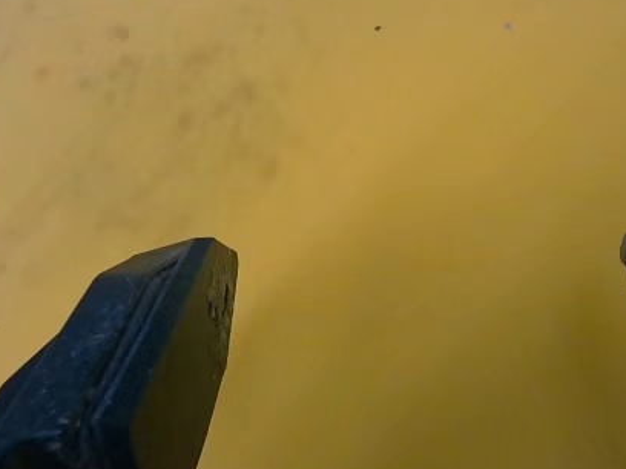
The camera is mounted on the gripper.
The surface at (128,60) has a depth from the camera of 22.2 cm.
The surface at (322,8) and the surface at (128,60) sit about 7.4 cm from each other.
The camera sees the surface at (316,112) at a depth of 18.4 cm.
